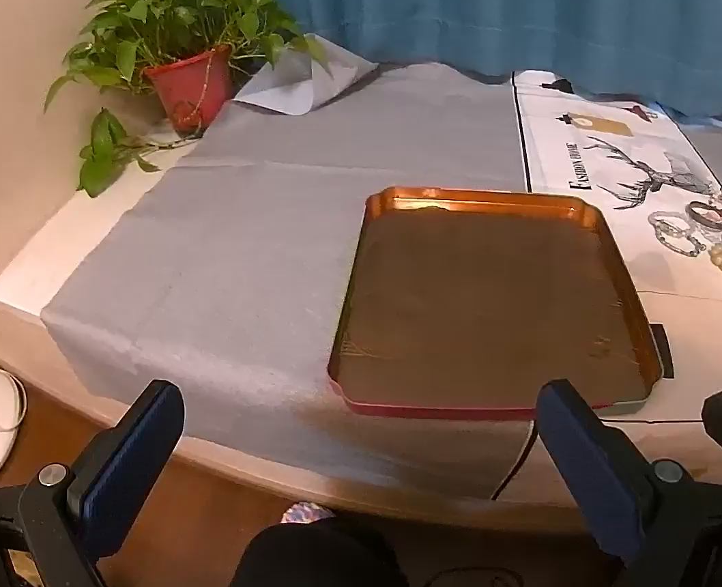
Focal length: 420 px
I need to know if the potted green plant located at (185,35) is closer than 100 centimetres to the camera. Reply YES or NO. YES
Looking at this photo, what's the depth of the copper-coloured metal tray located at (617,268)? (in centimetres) 33.5 centimetres
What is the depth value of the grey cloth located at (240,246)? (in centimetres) 42.3 centimetres
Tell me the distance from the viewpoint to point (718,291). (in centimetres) 31.0 centimetres
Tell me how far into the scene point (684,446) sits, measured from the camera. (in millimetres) 238 millimetres
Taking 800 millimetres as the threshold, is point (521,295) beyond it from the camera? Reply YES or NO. NO
